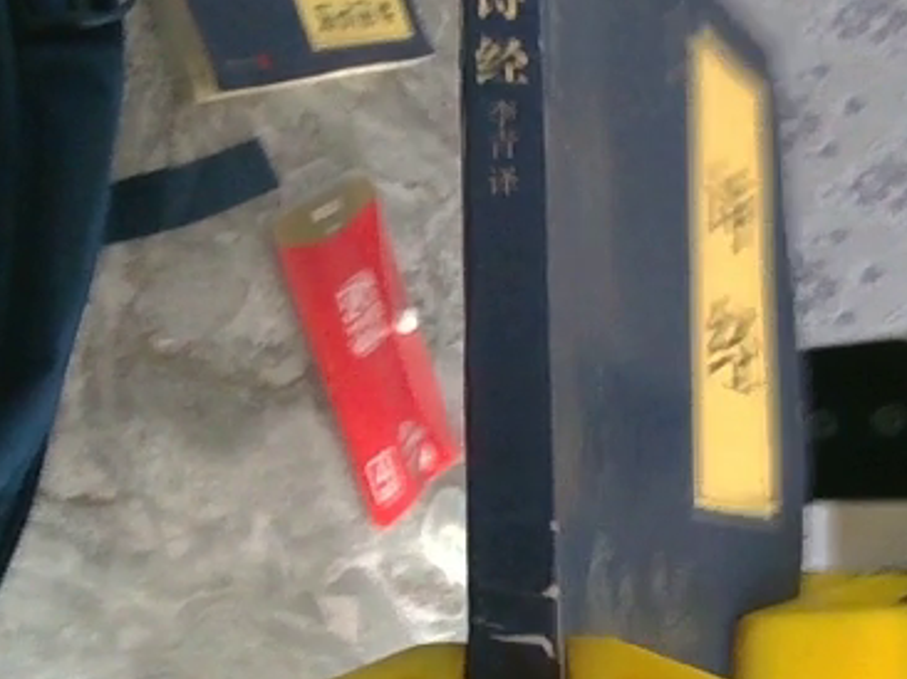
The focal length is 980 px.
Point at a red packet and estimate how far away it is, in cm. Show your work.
Location: (368, 340)
Endpoints: (318, 199), (413, 504)
Size in the image = √((413 − 318)² + (504 − 199)²) = 319 px
Actual size ≈ 16.2 cm
Distance from the camera = focal length × actual size / size in the image = 980 × 16.2 / 319 = 49.8 cm
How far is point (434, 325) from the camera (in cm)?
55.1
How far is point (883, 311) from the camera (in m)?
0.646
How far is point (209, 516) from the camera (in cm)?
38.9
